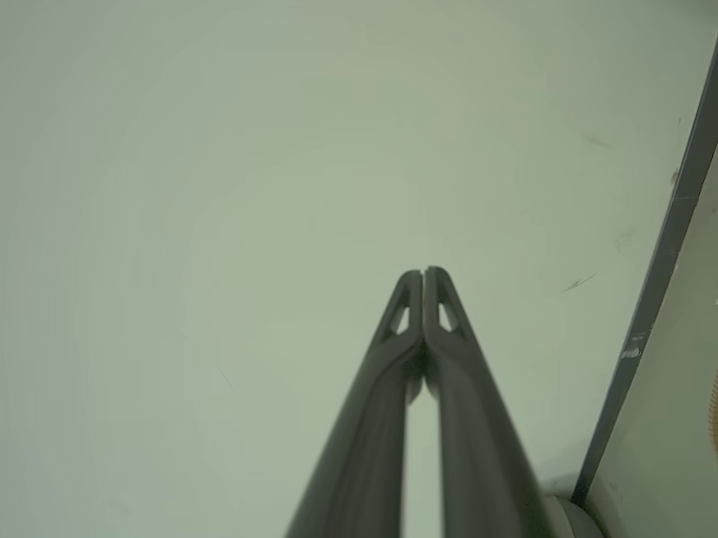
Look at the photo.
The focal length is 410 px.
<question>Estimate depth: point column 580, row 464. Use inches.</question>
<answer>39.9 inches.</answer>
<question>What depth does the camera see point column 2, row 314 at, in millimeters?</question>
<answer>It's 631 millimeters away.</answer>
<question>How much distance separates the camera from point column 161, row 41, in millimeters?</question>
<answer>436 millimeters, roughly.</answer>
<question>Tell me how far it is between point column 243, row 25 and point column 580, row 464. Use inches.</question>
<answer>It comes to 46.9 inches.</answer>
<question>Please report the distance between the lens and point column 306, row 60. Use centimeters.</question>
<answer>45.0 centimeters from the camera.</answer>
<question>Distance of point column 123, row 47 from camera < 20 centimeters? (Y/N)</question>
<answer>N</answer>
